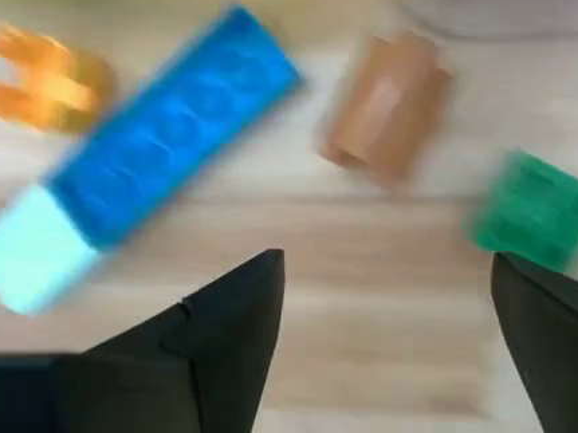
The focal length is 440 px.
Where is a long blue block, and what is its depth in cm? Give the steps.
Position in the image: (175, 125)
Endpoints: (100, 126), (167, 203)
Size in the image = √((167 - 100)² + (203 - 126)²) = 102 px
Real size ≈ 3.6 cm
Depth = focal length · real size / size in the image = 440 · 3.6 / 102 = 15.5 cm
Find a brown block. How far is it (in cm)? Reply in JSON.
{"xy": [388, 110], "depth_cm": 13.0}
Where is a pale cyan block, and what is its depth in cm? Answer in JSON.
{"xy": [34, 248], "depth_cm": 15.7}
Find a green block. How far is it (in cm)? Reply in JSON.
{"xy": [539, 209], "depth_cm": 12.5}
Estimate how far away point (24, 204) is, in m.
0.157
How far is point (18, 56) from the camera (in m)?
0.151
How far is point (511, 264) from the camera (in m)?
0.096
